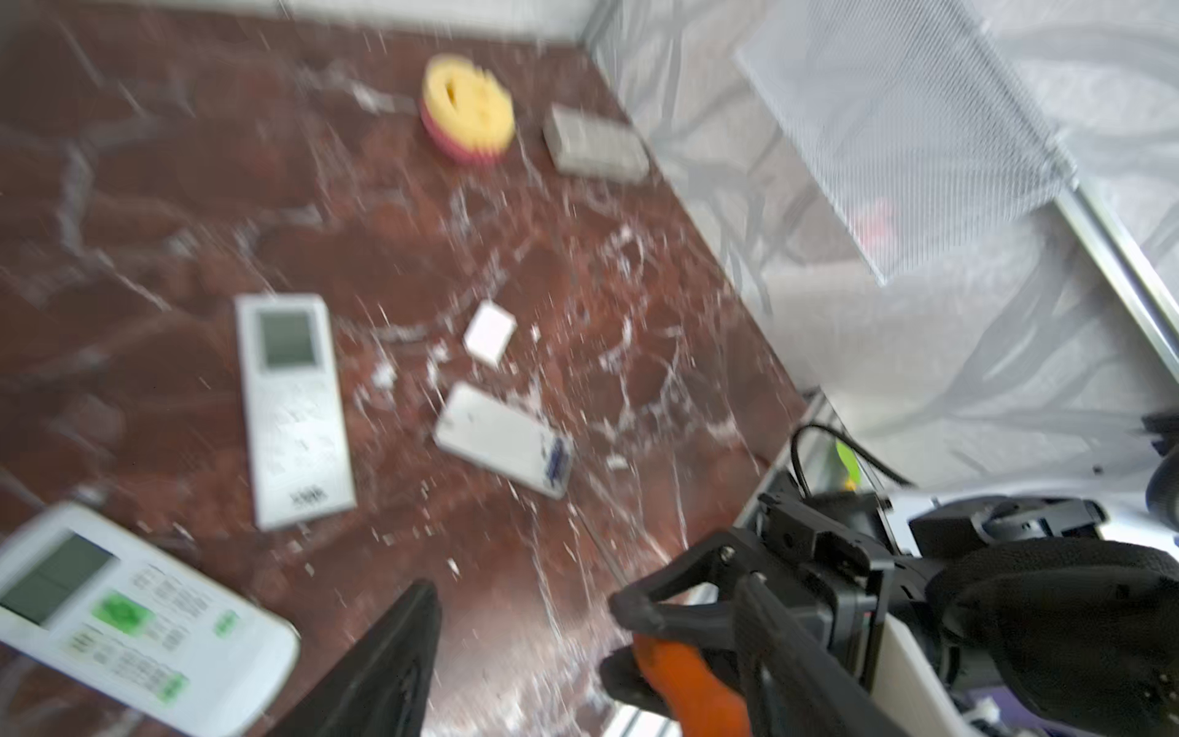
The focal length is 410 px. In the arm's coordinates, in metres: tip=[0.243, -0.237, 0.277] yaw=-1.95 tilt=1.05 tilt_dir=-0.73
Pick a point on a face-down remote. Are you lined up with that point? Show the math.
Face-down remote: pixel (504, 440)
Where the gripper would land if lowered vertically: (388, 603)
Offset right in the picture ≈ 0.068 m
Offset up in the picture ≈ 0.120 m
Picture right, in the arm's axes = (cos(yaw), sin(yaw)) = (cos(-1.95), sin(-1.95)) = (-0.370, -0.929)
Picture up, in the arm's axes = (-sin(yaw), cos(yaw)) = (0.929, -0.370)
Move = offset right × picture right + offset up × picture up = 0.068 × (-0.370, -0.929) + 0.120 × (0.929, -0.370) = (0.086, -0.108) m
New position = tip + move = (0.243, -0.237) + (0.086, -0.108) = (0.329, -0.345) m
Length of the move = √(0.086² + (-0.108)²) = 0.138 m
Lined up (within 0.02 m)? 0.138 ≥ 0.02, so no
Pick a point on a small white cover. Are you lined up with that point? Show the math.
Small white cover: pixel (490, 332)
Where the gripper would land if lowered vertically: (388, 603)
Offset right in the picture ≈ 0.048 m
Offset up in the picture ≈ 0.225 m
Picture right, in the arm's axes = (cos(yaw), sin(yaw)) = (cos(-1.95), sin(-1.95)) = (-0.370, -0.929)
Picture up, in the arm's axes = (-sin(yaw), cos(yaw)) = (0.929, -0.370)
Move = offset right × picture right + offset up × picture up = 0.048 × (-0.370, -0.929) + 0.225 × (0.929, -0.370) = (0.191, -0.128) m
New position = tip + move = (0.243, -0.237) + (0.191, -0.128) = (0.434, -0.365) m
Length of the move = √(0.191² + (-0.128)²) = 0.230 m
Lined up (within 0.02 m)? 0.230 ≥ 0.02, so no
